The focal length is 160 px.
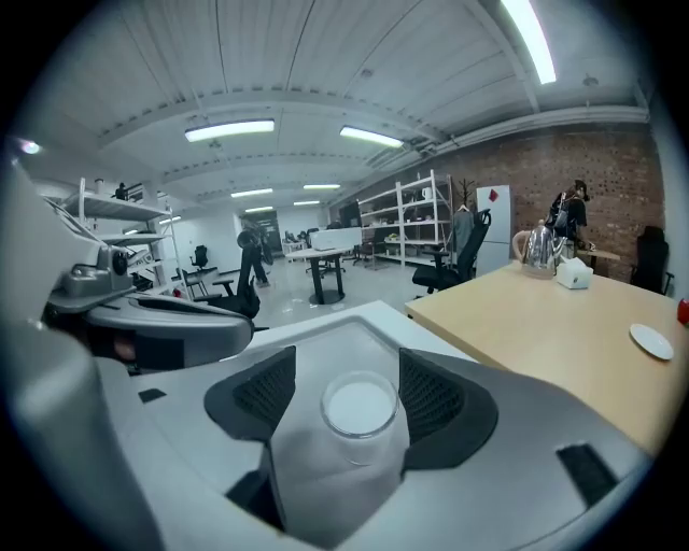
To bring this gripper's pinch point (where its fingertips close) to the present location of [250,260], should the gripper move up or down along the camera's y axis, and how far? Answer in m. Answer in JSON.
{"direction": "up", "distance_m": 0.139}

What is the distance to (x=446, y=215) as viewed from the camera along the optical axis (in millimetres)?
2987

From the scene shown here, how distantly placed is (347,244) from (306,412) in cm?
210.2

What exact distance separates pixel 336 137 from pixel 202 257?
574.8cm

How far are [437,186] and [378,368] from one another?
3957 mm

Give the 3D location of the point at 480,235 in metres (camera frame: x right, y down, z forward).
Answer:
(1.181, -0.309, 1.155)

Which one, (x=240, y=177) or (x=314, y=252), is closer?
(x=314, y=252)

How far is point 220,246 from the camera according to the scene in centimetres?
518.7

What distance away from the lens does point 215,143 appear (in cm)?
164.6

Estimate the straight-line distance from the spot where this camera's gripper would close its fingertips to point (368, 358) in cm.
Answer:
16.5

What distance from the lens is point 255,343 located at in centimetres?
31.5

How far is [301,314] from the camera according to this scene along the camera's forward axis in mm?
2008

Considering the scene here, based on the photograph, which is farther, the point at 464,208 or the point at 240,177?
the point at 240,177

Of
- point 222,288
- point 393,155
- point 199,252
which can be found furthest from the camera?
point 199,252

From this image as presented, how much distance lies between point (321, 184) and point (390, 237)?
2.710 metres

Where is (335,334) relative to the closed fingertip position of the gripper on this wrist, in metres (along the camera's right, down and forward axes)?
(-0.011, 0.073, 0.204)

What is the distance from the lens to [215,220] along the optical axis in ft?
16.056

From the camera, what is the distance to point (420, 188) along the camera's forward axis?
3.254 metres

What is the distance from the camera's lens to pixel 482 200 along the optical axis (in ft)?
6.258

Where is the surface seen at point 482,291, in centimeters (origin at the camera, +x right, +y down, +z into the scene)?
(45.6, 6.7, 44.1)

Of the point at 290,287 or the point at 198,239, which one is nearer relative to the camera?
the point at 290,287

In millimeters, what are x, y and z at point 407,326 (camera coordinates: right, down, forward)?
(130, 115, 314)

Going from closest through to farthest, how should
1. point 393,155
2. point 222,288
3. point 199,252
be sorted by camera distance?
point 393,155 → point 222,288 → point 199,252

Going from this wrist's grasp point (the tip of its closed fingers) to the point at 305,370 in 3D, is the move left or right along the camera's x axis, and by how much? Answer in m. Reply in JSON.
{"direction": "left", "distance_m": 0.055}

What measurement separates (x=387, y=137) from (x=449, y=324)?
117.73 inches

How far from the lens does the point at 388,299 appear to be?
7.136 ft

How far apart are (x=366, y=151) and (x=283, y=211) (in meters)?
3.369
